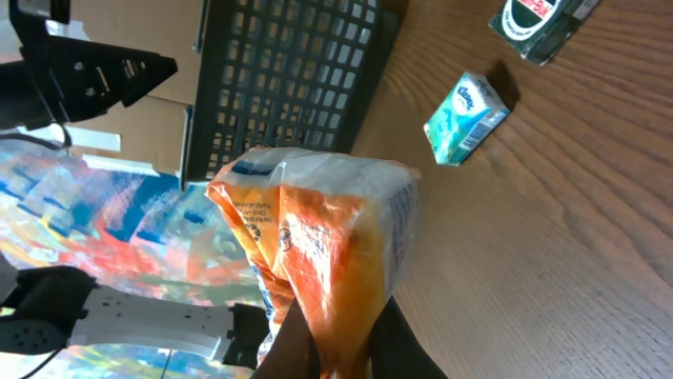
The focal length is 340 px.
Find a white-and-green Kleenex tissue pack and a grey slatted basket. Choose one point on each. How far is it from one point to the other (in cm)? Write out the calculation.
White-and-green Kleenex tissue pack: at (473, 111), depth ≈ 29.2 cm
Grey slatted basket: at (296, 53), depth ≈ 49.8 cm
Gap in the image plane ≈ 21.8 cm
Depth gap = 49.8 - 29.2 = 20.6 cm
Total distance = √(gap in the image plane² + depth gap²) = √(21.8² + 20.6²) = 30.0 cm
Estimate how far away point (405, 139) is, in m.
0.450
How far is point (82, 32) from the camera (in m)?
0.759
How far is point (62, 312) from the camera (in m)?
0.414
